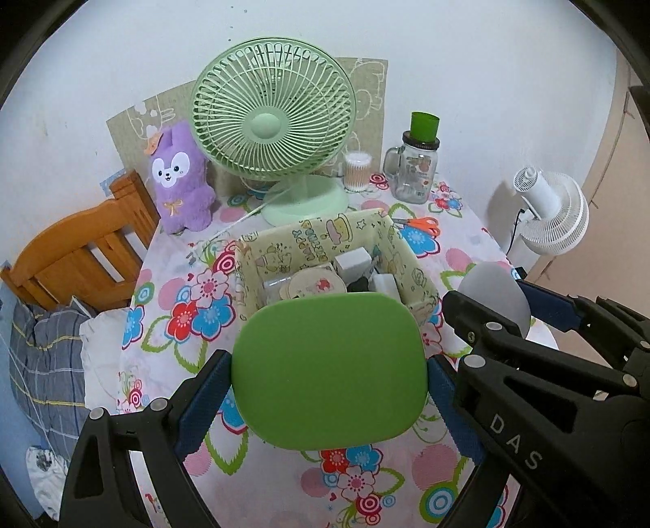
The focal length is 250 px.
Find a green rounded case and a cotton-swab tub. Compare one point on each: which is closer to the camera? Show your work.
Green rounded case: pixel (329, 370), depth ≈ 10.3 cm
Cotton-swab tub: pixel (357, 171), depth ≈ 46.6 cm
Depths: 10.3 < 46.6
Closer: green rounded case
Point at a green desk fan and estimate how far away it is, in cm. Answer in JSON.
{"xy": [272, 126], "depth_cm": 24.4}
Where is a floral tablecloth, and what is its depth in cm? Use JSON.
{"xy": [187, 293], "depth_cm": 36.5}
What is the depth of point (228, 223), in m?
0.463
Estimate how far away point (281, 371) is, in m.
0.103
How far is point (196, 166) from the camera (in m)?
0.382
